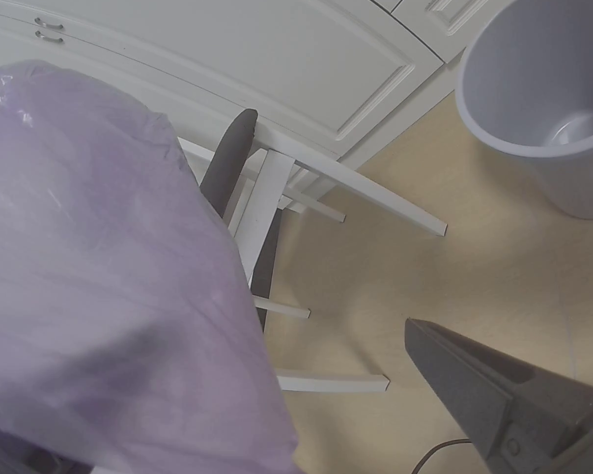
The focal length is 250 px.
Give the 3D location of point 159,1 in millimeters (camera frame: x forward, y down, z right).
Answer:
(358, -500, -296)

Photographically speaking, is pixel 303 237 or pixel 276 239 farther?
pixel 276 239

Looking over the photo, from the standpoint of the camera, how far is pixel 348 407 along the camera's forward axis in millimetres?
547

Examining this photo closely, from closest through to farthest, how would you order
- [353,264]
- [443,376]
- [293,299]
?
[443,376] < [353,264] < [293,299]

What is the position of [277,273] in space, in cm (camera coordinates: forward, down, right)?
(113.2, 16.5, -8.4)

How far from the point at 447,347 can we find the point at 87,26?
0.86 meters

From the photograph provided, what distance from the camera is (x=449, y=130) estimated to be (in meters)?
0.52

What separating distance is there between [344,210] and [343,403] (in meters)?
0.56

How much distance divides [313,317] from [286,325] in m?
0.18

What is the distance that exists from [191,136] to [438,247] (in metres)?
0.76

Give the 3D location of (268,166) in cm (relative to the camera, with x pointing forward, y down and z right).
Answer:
(32.6, -9.2, -3.7)

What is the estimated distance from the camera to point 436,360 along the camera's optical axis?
77mm

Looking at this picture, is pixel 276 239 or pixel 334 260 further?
pixel 276 239

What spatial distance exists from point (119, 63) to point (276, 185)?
2.034 ft

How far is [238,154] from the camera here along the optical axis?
0.29 metres

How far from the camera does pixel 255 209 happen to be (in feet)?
1.05

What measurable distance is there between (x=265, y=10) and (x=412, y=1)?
11.86 inches

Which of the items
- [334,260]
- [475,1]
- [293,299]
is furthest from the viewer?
[293,299]

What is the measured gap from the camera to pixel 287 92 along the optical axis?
0.58 metres

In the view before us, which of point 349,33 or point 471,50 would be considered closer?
point 471,50

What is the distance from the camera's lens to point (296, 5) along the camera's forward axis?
380mm

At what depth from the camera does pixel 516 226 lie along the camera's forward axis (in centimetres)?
34.8

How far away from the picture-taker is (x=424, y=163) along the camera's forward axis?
569 mm
